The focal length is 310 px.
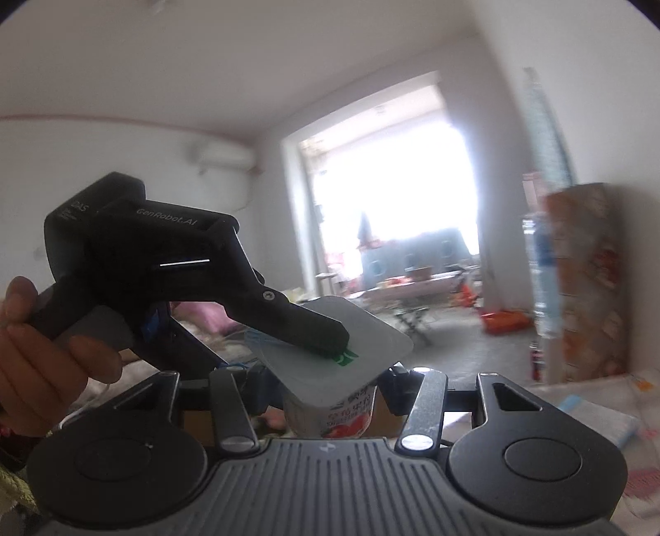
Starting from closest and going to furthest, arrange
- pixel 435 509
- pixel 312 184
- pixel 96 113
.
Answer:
pixel 435 509
pixel 96 113
pixel 312 184

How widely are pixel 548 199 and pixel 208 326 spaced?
1181 mm

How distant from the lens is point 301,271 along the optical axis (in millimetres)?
3496

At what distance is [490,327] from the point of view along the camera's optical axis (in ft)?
7.015

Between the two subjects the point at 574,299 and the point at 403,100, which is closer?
the point at 574,299

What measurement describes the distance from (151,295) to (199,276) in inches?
1.35

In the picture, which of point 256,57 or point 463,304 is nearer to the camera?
point 256,57

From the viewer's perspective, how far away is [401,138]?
3393 millimetres

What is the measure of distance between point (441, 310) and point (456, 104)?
222.6 cm

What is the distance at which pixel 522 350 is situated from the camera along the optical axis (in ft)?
5.302

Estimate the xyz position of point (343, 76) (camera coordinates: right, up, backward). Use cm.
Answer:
(15.7, 216.0, -271.3)

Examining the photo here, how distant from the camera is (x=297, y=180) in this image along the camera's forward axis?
3.561 meters

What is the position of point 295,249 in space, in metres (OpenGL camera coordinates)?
(-0.378, 0.372, -3.500)

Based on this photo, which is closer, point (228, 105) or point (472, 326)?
point (472, 326)

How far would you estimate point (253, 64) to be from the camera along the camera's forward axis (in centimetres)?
232.0

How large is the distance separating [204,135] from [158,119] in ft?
2.132

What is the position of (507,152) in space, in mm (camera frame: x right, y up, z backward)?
(1497, 1087, -2101)

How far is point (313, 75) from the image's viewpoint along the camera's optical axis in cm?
263.2

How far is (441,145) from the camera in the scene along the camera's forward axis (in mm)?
3169

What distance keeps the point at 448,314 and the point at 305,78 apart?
9.599 ft

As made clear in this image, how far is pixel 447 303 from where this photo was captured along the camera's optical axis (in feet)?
12.069

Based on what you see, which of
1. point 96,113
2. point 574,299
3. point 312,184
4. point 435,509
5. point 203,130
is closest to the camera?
point 435,509

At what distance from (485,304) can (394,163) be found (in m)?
2.080
